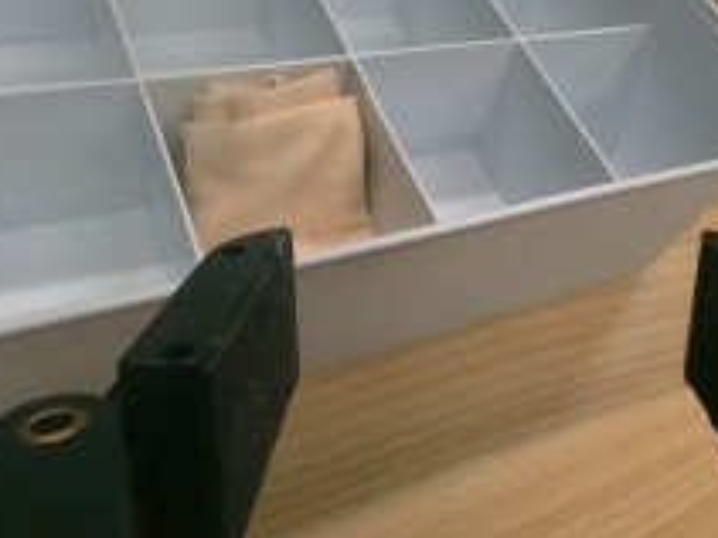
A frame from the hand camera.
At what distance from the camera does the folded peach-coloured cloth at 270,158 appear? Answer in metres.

0.200 m

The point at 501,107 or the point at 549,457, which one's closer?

the point at 549,457

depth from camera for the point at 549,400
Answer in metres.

0.235 m

